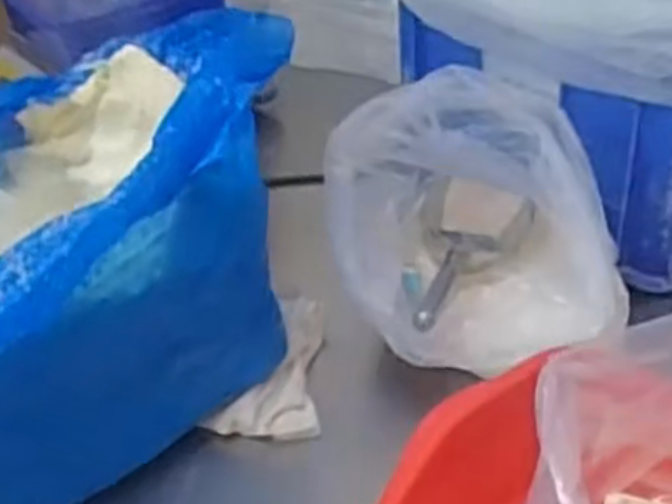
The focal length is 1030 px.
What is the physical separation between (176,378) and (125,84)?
0.761ft

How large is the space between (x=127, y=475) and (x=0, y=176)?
271 millimetres

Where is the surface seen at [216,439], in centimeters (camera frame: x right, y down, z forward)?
(-9.8, 15.5, 83.7)

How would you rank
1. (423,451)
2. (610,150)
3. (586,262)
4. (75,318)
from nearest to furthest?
(423,451) → (75,318) → (586,262) → (610,150)

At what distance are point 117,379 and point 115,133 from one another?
0.190 meters

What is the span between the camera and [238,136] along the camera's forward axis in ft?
2.456

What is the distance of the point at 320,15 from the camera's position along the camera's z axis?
1395mm

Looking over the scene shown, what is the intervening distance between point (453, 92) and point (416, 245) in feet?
0.508

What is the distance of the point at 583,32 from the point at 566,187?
0.119m

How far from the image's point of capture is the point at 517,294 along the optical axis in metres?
0.812

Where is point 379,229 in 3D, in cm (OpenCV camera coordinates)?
(3.5, -1.8, 83.5)

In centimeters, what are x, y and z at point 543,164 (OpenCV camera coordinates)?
(15.7, -6.6, 78.7)

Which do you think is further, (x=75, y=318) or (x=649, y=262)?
(x=649, y=262)

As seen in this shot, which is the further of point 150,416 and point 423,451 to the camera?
point 150,416

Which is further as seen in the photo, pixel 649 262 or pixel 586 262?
pixel 649 262

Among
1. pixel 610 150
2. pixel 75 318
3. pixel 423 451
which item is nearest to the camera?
pixel 423 451

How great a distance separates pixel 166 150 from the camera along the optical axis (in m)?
0.704

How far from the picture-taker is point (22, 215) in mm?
798

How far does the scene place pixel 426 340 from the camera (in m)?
0.808

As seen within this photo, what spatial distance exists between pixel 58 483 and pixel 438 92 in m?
0.421

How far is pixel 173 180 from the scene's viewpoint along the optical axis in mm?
713

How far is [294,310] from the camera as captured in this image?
3.030ft

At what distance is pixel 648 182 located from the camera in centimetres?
88.4
